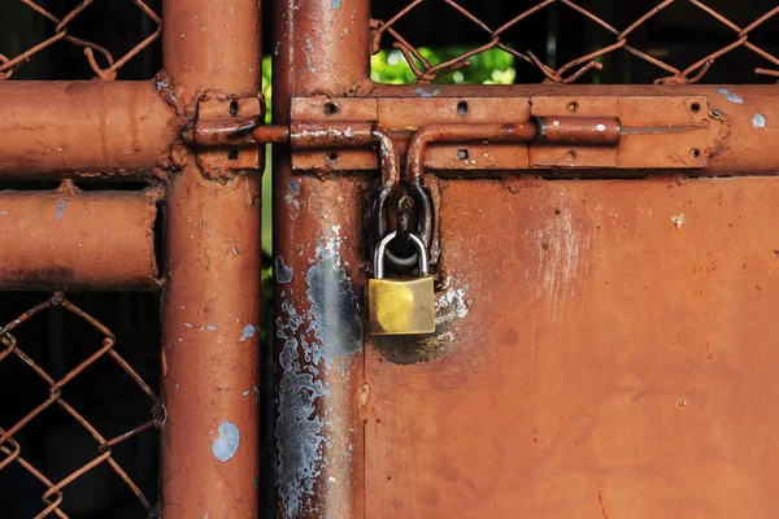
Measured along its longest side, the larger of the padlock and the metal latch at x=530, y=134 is the metal latch.
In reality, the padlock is 40 millimetres wide.
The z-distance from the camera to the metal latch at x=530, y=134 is 661 millimetres.
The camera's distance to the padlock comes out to 623 millimetres.
